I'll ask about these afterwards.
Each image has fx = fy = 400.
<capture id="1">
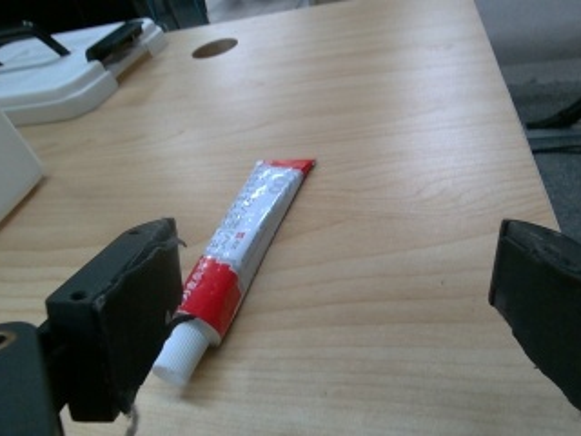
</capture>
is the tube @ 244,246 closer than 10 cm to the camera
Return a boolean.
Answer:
False
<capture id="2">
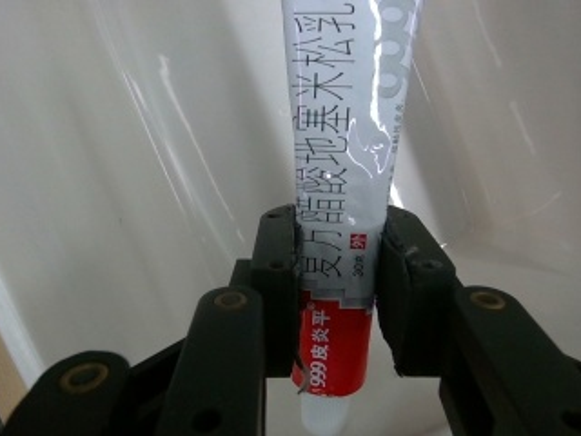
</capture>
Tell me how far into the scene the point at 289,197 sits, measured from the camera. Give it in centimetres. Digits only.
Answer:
22.0
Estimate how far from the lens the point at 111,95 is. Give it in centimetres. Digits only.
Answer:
21.9
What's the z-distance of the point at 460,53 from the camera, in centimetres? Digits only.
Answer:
20.4
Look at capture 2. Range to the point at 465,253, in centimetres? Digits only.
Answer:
21.8
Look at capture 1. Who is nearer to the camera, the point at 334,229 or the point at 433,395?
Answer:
point at 433,395
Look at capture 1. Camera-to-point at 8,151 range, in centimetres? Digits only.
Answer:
24.9
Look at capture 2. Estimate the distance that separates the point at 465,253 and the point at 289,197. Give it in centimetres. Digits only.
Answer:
10.4
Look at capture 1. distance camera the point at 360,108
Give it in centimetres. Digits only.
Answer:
25.3
